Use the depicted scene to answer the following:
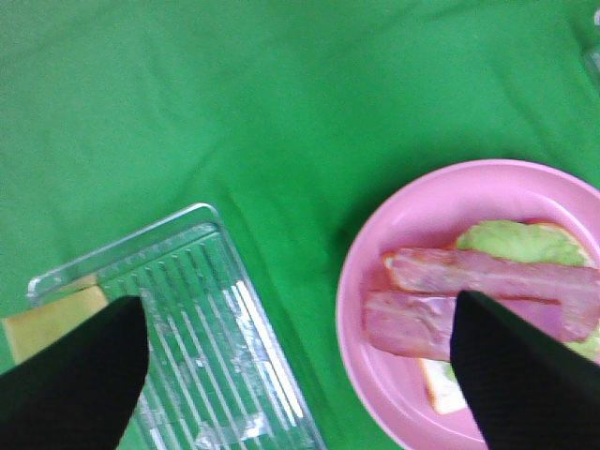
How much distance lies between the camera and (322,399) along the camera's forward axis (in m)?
0.333

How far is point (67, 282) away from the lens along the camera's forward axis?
1.118 ft

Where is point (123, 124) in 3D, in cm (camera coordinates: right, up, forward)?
(-12.9, 5.9, 34.3)

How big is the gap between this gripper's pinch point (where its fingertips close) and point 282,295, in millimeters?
218

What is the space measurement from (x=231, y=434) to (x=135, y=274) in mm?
134

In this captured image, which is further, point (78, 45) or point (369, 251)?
point (78, 45)

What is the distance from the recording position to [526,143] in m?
0.332

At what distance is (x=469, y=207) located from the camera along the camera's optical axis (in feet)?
1.061

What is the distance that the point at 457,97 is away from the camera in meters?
0.335

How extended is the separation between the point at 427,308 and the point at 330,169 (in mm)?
117

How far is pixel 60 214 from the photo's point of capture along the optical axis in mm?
344

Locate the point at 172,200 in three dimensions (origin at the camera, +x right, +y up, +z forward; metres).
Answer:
(-0.092, 0.003, 0.341)

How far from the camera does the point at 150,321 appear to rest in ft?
1.114

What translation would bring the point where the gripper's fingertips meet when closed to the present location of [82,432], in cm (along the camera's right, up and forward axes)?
(-4.0, -1.1, -3.4)

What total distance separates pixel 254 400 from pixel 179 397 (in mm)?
55

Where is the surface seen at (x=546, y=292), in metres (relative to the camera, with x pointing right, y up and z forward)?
(0.157, -0.056, 0.296)

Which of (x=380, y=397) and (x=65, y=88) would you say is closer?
(x=380, y=397)

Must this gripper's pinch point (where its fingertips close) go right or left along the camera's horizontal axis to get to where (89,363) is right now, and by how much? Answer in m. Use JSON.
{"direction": "left", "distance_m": 0.040}

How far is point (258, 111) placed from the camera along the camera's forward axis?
1.114 feet

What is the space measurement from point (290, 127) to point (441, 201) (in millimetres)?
119

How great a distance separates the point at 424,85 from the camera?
0.336 metres

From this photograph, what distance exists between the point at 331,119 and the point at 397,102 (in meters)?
0.050

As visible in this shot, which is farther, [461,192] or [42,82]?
[42,82]

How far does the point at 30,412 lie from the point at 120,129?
30.0cm

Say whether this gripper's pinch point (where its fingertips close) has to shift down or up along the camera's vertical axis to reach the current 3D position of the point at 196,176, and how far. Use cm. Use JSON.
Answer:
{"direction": "up", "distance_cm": 5.2}
